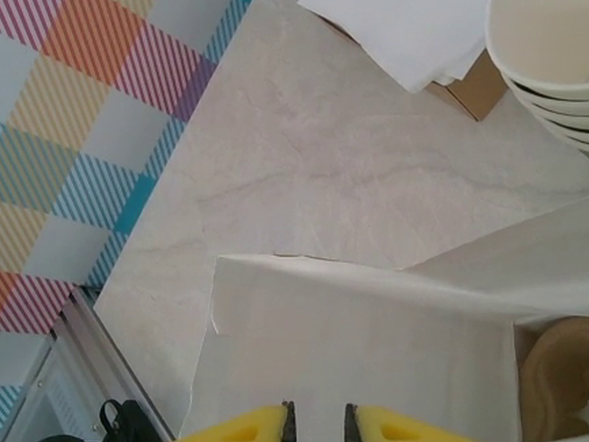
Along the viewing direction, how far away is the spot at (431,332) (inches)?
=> Roughly 9.1 in from the viewpoint.
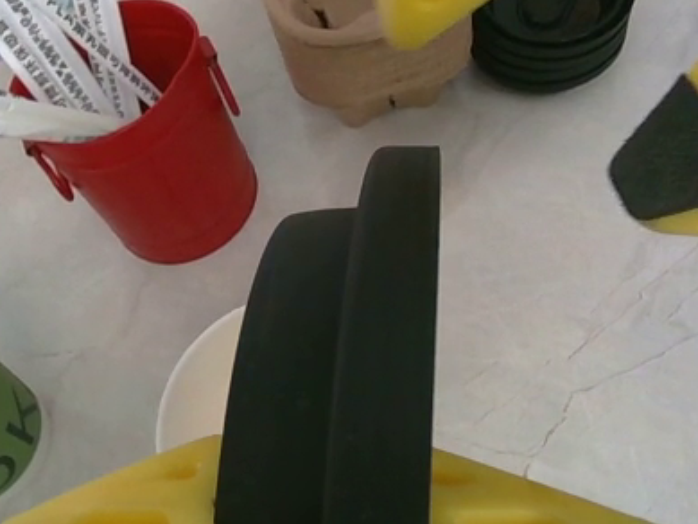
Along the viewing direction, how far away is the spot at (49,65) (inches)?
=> Roughly 13.4 in from the viewpoint.
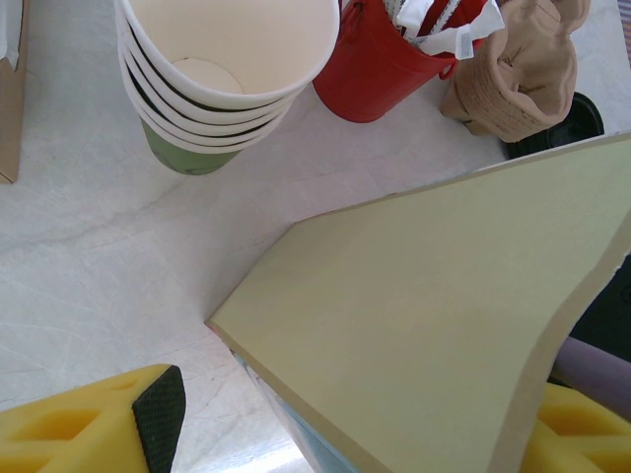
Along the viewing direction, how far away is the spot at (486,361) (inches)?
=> Roughly 2.9 in from the viewpoint.
